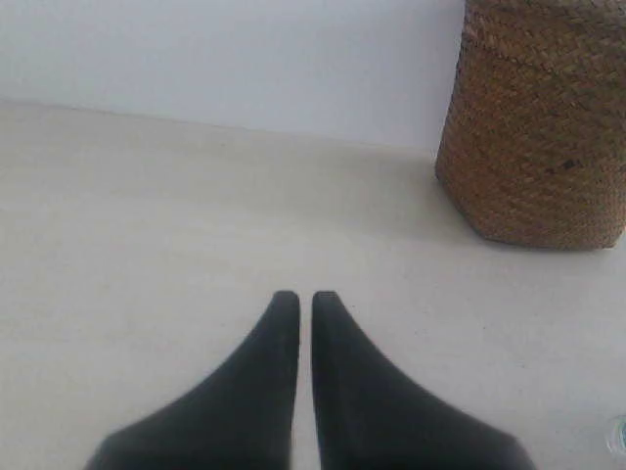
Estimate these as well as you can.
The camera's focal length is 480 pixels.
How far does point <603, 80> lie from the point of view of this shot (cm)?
~38.8 centimetres

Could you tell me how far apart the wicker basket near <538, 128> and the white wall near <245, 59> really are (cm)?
~33.9 centimetres

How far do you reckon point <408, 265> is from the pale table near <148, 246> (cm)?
~23.6 centimetres

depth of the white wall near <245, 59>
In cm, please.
~58.5 centimetres

